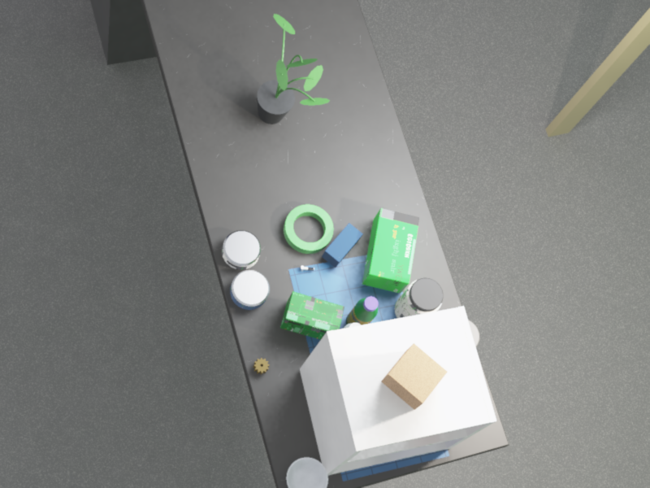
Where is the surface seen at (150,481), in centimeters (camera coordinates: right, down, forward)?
(-49.8, 67.8, 326.7)

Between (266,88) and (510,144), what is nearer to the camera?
(266,88)

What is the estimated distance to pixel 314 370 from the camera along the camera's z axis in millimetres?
2390

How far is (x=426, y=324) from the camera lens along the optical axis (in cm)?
229.2

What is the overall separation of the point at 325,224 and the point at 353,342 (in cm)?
45.4

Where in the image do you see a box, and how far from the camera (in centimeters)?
(391, 250), 258.3 centimeters

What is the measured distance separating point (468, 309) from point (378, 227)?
1.131m

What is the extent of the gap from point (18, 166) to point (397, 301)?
4.868 feet

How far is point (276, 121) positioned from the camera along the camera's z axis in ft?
8.861

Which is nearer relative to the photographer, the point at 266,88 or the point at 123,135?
the point at 266,88

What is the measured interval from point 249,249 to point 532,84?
1777 mm

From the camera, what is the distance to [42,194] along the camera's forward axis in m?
3.497

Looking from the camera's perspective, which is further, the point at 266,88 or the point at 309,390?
the point at 266,88

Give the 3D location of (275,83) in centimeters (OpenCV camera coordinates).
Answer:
(-11.5, -37.4, 266.6)

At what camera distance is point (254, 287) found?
2531mm

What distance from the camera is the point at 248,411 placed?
3393mm

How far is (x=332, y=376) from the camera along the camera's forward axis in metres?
2.256

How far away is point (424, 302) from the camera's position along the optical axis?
249.4cm
